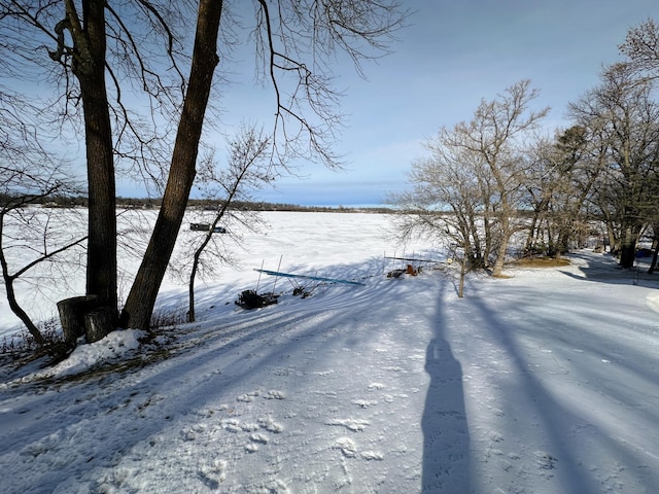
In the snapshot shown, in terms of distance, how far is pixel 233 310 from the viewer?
1145 centimetres

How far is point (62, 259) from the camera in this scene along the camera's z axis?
18.7 ft

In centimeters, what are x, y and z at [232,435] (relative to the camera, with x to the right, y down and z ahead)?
(-66, 128, 188)

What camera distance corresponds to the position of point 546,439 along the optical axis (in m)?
1.85

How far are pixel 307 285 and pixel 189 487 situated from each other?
1367 centimetres

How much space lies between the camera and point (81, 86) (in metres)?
3.32

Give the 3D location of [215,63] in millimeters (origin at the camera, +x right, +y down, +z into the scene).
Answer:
(-1429, -2309, 3502)

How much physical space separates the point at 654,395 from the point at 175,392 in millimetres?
4170

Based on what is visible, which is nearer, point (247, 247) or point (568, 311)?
point (568, 311)

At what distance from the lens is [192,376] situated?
2.71 m

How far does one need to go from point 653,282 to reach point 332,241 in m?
22.2

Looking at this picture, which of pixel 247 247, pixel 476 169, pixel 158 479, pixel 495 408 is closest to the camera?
pixel 158 479

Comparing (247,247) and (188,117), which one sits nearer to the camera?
(188,117)

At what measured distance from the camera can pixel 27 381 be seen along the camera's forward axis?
2715 millimetres

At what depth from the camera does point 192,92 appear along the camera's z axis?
3.46 meters

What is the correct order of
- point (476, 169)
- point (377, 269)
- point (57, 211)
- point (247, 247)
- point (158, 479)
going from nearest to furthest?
point (158, 479), point (57, 211), point (476, 169), point (377, 269), point (247, 247)

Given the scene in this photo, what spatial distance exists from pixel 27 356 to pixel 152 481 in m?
3.64

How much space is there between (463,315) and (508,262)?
13426mm

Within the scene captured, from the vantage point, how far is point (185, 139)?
3504mm

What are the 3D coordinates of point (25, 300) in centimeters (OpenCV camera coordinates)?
(-1181, 206, 1082)

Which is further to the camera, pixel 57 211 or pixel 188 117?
pixel 57 211

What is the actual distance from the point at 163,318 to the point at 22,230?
5347 millimetres

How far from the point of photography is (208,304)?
12812 mm
